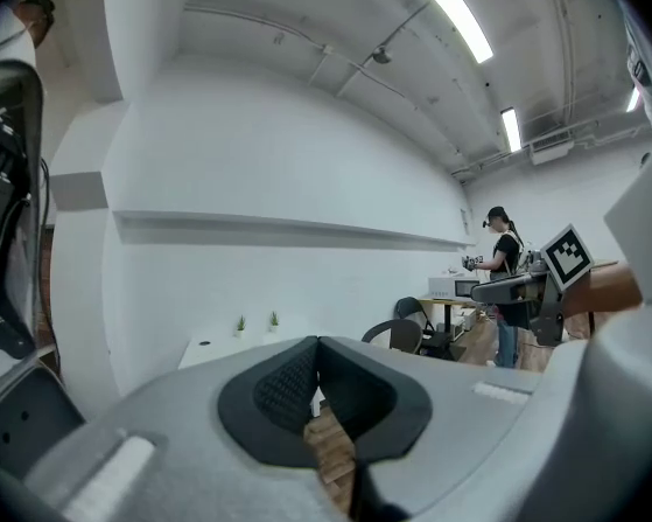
How far off is the surface at (218, 126) from the surface at (384, 194), in metres?
Answer:
approximately 1.58 m
Is the surface at (218, 126) nearer the camera than the surface at (295, 130) is?
Answer:
yes
Check: the surface at (384, 194) nearer than 1 m to camera?
Answer:
no
Any idea how far the surface at (272, 214) is from the surface at (295, 130), in metres?
Answer:
approximately 0.81 m
Any idea how far the surface at (230, 206) is from the surface at (348, 293), in metres?
Answer:
approximately 1.13 m
What's the z-distance of the surface at (348, 293) from the camera, in metres?
Answer:
approximately 1.51 m
is the surface at (230, 206) further away than 0.49 m from cam
Answer:
yes
please estimate depth for the surface at (295, 325)
(in metres)
Answer:
approximately 1.22 m
